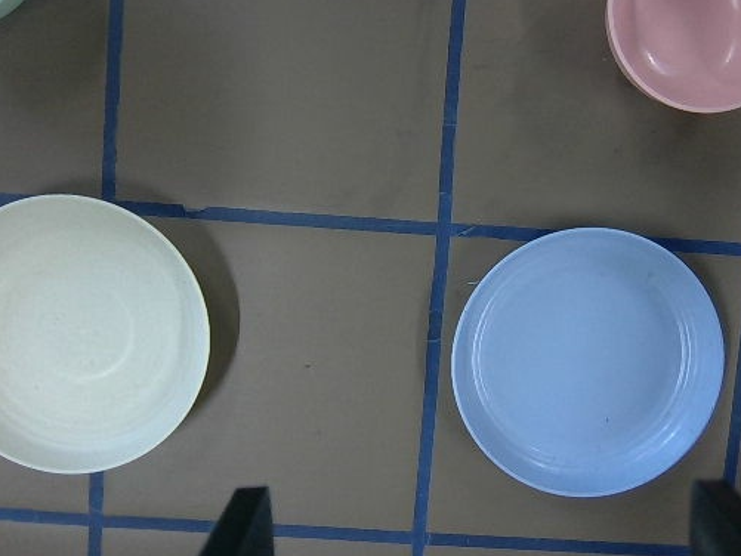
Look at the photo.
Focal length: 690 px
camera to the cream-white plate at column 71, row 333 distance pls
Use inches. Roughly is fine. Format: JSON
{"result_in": 20}
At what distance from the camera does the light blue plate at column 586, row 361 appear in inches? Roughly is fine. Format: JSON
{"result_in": 21}
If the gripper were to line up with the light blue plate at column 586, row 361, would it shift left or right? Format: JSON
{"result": "right"}
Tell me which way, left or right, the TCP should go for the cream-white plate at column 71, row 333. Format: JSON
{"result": "left"}
